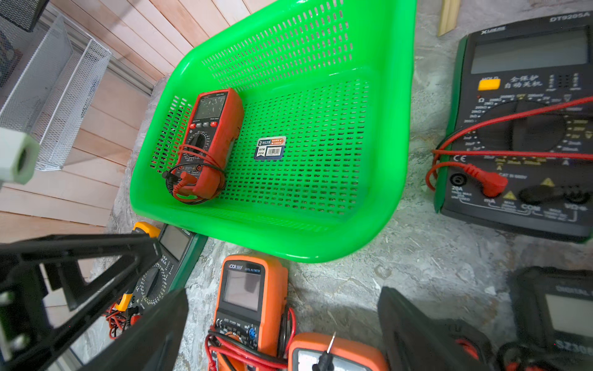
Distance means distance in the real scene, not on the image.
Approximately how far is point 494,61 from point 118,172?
33.84 inches

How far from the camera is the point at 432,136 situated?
0.21m

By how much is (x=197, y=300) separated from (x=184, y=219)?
160mm

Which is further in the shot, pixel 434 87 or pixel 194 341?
pixel 194 341

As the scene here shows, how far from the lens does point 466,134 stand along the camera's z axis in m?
0.17

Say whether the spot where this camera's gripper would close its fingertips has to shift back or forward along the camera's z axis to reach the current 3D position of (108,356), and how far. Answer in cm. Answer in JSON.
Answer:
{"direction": "back", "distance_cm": 3.9}

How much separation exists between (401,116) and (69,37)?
0.81m

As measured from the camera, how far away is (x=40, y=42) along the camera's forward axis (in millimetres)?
495

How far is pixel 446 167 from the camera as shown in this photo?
168 mm

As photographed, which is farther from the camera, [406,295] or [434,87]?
[434,87]

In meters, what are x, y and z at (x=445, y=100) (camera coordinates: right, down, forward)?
(0.168, -0.080, 0.216)

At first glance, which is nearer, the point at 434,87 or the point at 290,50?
the point at 434,87

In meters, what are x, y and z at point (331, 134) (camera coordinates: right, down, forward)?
(0.062, -0.059, 0.272)

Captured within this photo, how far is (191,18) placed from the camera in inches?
20.24

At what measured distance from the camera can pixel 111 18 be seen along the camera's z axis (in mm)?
534

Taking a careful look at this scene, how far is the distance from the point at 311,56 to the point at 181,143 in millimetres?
250

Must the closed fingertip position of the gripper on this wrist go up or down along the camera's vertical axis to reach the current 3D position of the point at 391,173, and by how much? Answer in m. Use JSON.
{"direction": "up", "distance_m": 0.056}

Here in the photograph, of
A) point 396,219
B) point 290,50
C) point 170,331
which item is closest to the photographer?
point 170,331

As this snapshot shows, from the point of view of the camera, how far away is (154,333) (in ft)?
0.23

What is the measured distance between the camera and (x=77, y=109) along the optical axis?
519 millimetres

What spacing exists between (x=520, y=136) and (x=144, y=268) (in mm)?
277

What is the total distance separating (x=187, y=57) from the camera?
1.187 ft

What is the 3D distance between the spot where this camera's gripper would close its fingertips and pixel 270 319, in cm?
12.9

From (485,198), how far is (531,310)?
67 mm

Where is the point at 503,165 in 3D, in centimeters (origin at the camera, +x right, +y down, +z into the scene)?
(15.8, -1.2, 14.9)

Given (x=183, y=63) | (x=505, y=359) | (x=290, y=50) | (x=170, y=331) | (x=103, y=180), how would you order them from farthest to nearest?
(x=103, y=180) → (x=183, y=63) → (x=290, y=50) → (x=505, y=359) → (x=170, y=331)

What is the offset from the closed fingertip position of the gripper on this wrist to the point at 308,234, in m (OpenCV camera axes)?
(0.017, -0.016, 0.057)
